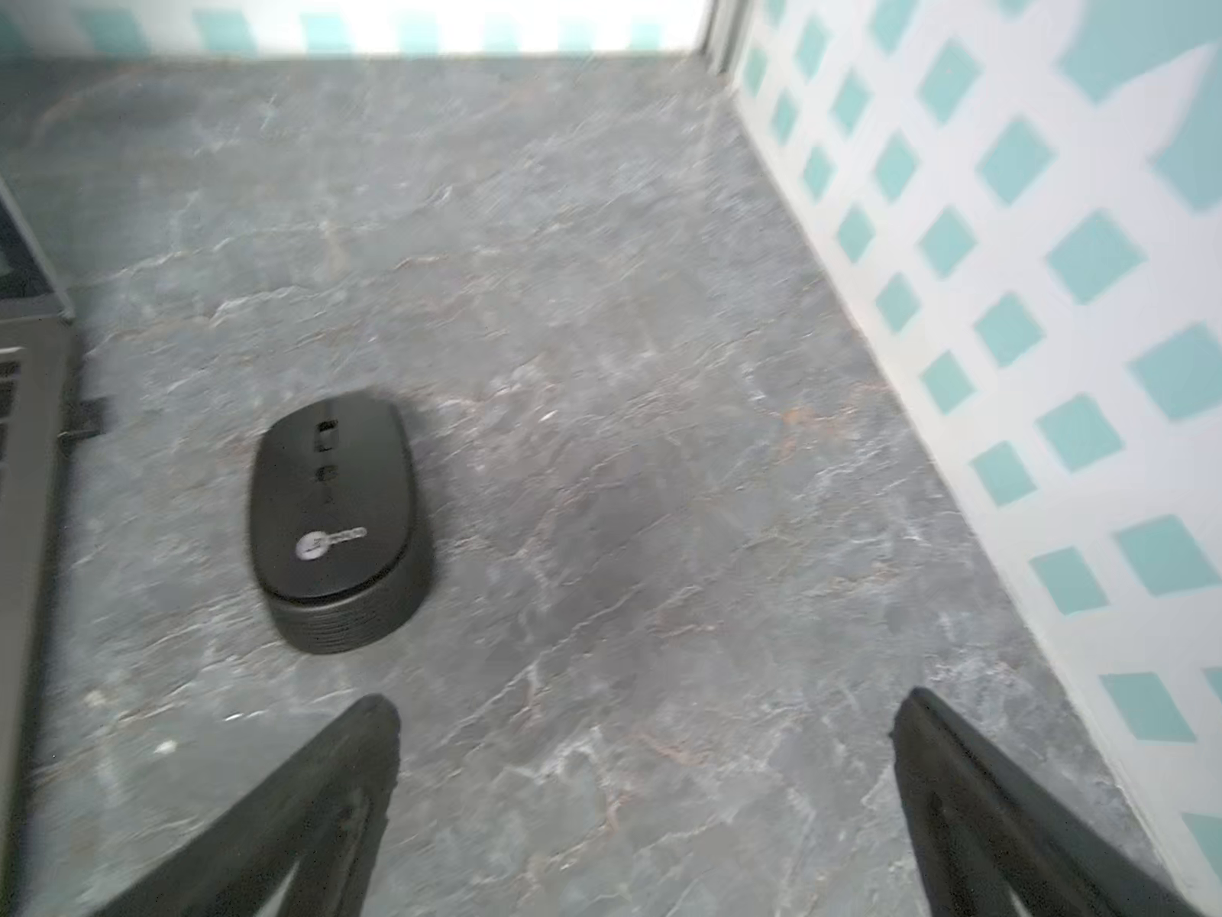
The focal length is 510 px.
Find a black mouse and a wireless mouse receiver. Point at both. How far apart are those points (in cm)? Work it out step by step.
Black mouse: at (337, 510), depth ≈ 19.2 cm
Wireless mouse receiver: at (88, 414), depth ≈ 20.9 cm
Offset in the image plane ≈ 11.7 cm
Depth offset = 20.9 - 19.2 = 1.7 cm
Straight-line distance = sqrt(offset in the image plane^2 + depth offset^2) = sqrt(11.7^2 + 1.7^2) = 11.8 cm
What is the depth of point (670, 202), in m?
0.35
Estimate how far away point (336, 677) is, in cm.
19.4
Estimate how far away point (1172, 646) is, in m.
0.23
